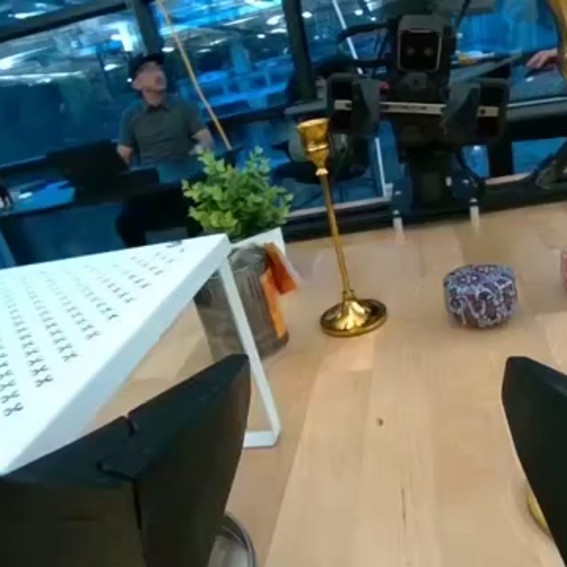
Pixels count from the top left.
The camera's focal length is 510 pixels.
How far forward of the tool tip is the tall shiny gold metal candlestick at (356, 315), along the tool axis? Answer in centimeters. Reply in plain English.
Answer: Projected onto the approach axis, the distance from the fingertips to the tall shiny gold metal candlestick at (356, 315) comes to 36.5 centimeters.
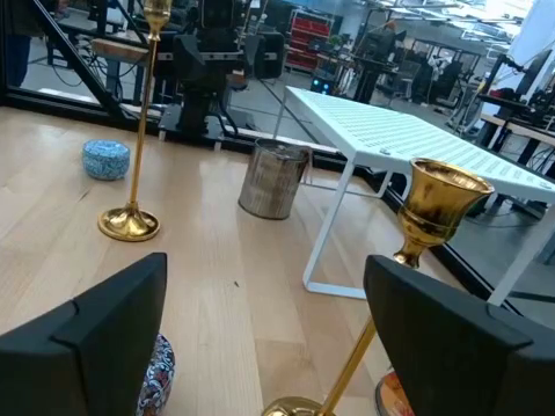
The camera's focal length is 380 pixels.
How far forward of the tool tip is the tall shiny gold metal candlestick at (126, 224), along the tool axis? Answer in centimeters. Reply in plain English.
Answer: Projected onto the approach axis, the distance from the fingertips to the tall shiny gold metal candlestick at (126, 224) comes to 27.4 centimeters.
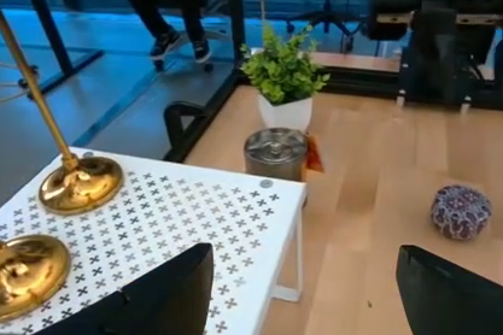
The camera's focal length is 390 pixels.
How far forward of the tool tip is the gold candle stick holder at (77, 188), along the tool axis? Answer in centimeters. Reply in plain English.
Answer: Projected onto the approach axis, the distance from the fingertips to the gold candle stick holder at (77, 188) comes to 19.4 centimeters.
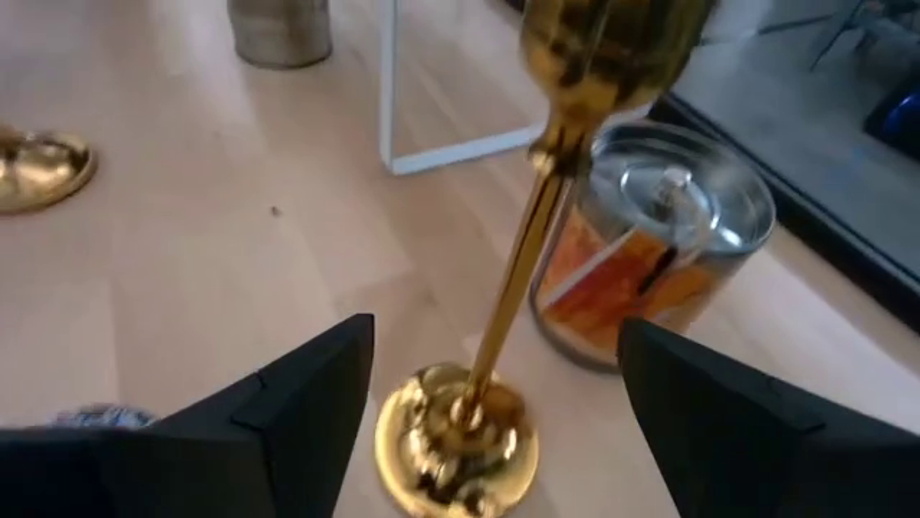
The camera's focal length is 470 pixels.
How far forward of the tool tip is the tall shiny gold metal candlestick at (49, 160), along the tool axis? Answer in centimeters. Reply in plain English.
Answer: Projected onto the approach axis, the distance from the fingertips to the tall shiny gold metal candlestick at (49, 160) comes to 16.1 centimeters.
